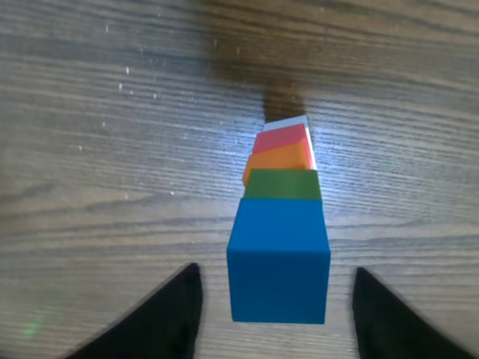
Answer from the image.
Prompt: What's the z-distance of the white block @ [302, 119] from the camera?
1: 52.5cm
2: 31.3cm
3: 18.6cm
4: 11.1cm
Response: 3

